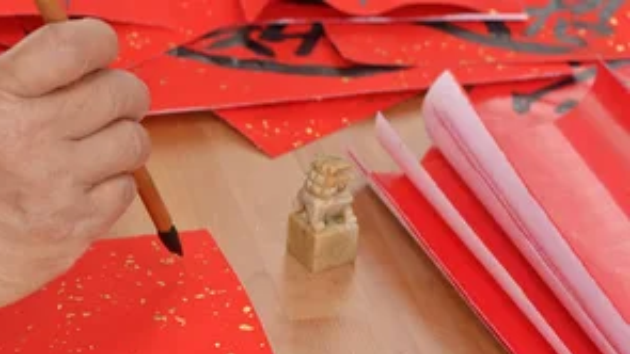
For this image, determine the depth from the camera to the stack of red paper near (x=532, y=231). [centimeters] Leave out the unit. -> 129
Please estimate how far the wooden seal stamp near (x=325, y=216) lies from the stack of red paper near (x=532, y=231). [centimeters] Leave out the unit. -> 11
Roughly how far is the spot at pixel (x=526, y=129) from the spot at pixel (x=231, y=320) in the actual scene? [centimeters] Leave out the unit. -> 25
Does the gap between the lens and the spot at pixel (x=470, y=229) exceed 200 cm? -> No
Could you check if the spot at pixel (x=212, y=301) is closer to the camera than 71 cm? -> No
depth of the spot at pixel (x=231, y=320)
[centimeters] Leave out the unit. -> 130
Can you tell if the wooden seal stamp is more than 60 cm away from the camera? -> Yes
